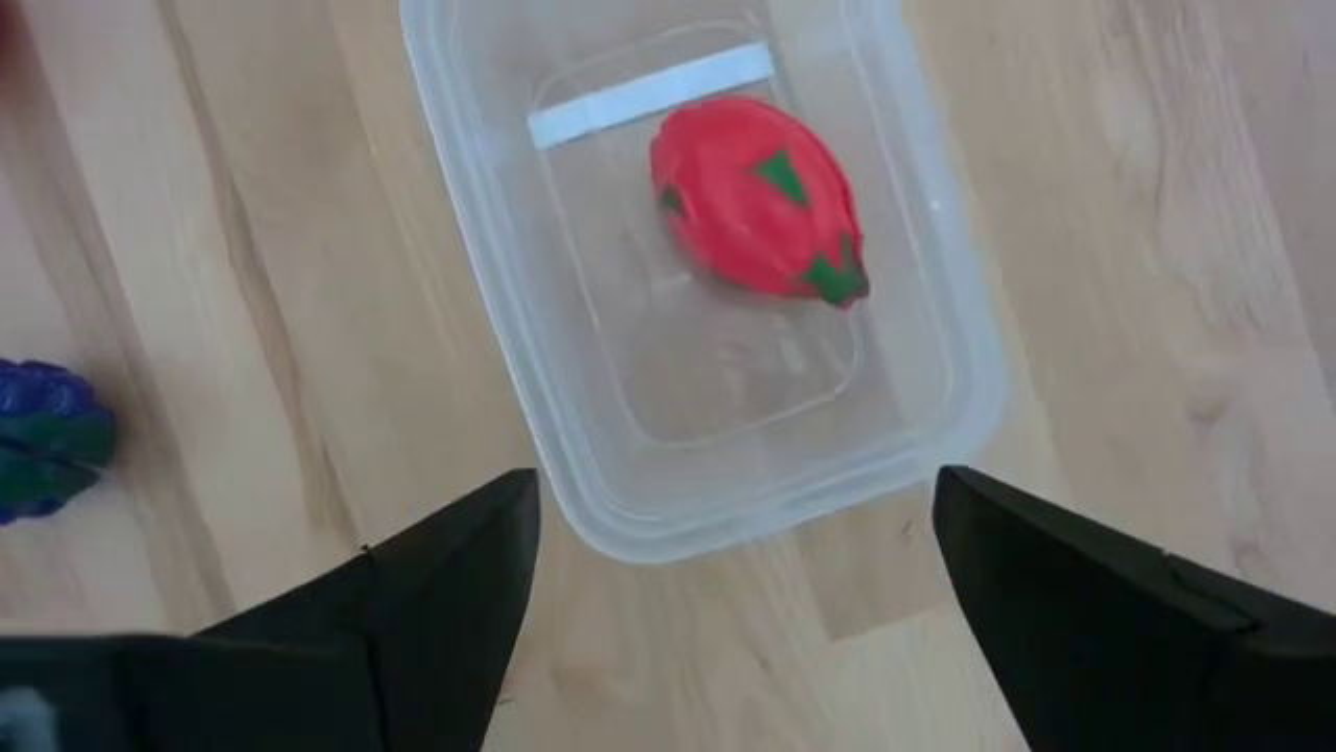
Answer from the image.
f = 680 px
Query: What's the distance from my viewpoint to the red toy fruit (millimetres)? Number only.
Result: 178
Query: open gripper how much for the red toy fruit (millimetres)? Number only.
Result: 49
